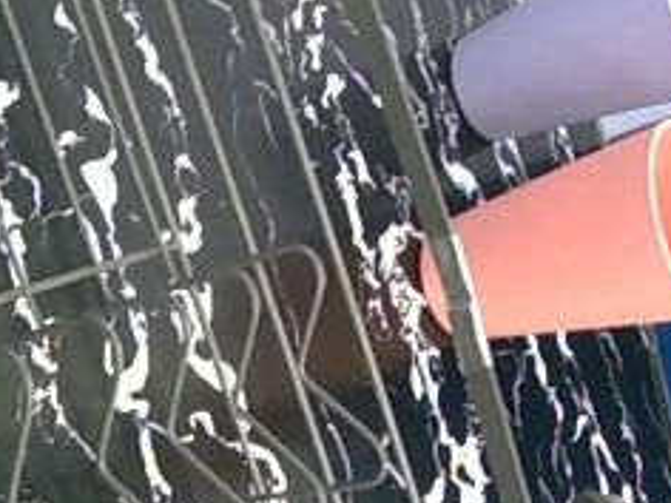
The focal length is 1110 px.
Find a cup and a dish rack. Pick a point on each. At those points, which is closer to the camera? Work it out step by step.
Cup: at (621, 237), depth ≈ 46.2 cm
Dish rack: at (117, 342), depth ≈ 39.9 cm
Compare the depths: 39.9 < 46.2
Answer: dish rack
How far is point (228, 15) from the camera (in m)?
0.475
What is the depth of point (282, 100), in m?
0.488
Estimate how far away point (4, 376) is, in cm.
36.4
